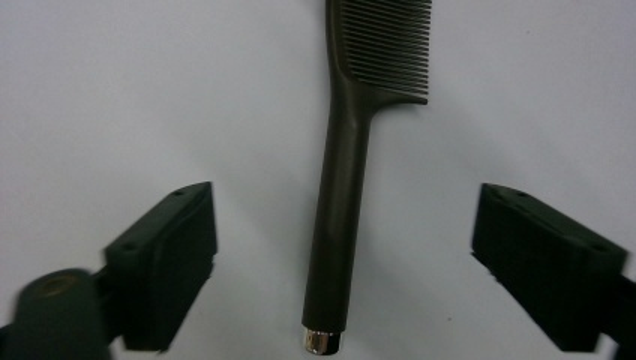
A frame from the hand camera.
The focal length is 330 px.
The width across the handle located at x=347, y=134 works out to 1.7 cm.
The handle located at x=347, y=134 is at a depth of 13.9 cm.
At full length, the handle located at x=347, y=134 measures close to 9.3 cm.
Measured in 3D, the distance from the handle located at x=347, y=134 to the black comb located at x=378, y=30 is 5.1 cm.
